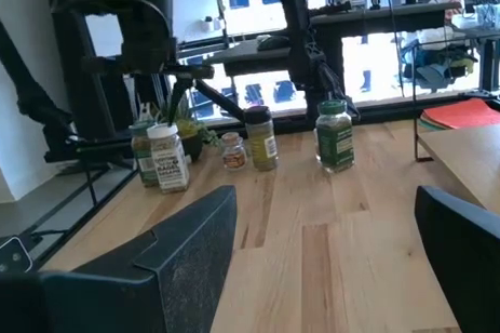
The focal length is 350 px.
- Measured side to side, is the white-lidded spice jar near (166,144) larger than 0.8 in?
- yes
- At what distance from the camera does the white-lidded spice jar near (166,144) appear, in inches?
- 21.4 in
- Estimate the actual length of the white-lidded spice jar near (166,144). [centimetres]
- 11.0 cm
